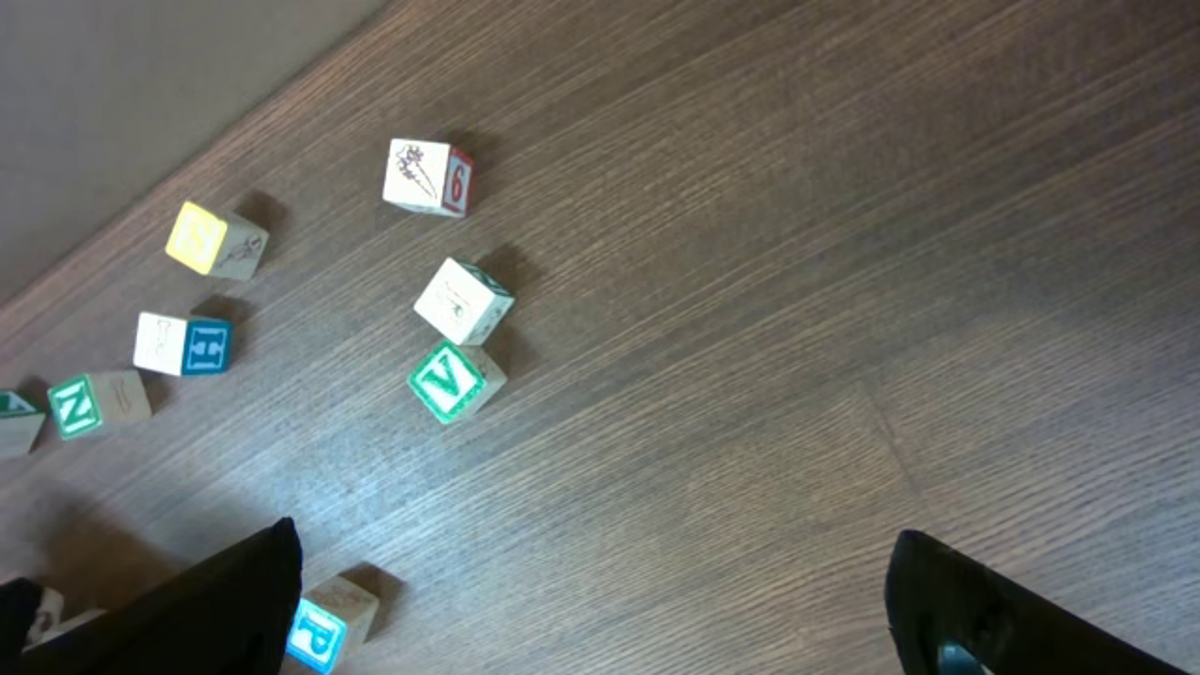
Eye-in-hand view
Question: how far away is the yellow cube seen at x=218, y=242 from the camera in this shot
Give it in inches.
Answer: 12.0 in.

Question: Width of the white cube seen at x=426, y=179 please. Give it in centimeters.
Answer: 3.8 cm.

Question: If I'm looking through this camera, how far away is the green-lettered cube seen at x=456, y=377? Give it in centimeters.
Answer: 27.9 cm.

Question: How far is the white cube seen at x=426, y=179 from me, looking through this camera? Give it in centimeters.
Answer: 28.1 cm.

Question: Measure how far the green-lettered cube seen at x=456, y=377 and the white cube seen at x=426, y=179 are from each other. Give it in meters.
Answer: 0.093 m.

